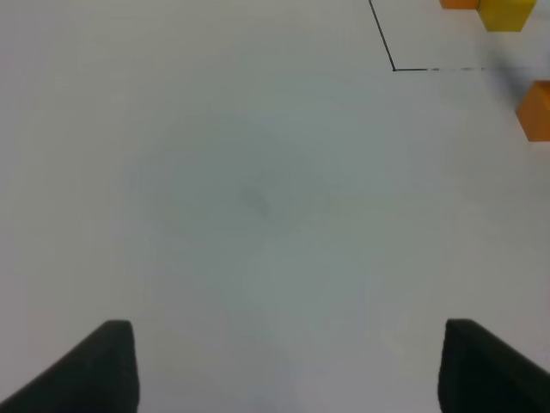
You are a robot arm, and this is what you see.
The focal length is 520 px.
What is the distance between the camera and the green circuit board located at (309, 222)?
I can't spot any green circuit board.
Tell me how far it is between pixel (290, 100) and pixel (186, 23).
About 142 millimeters
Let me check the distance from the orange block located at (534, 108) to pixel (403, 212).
About 165 millimeters
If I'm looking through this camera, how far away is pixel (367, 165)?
About 441 millimeters
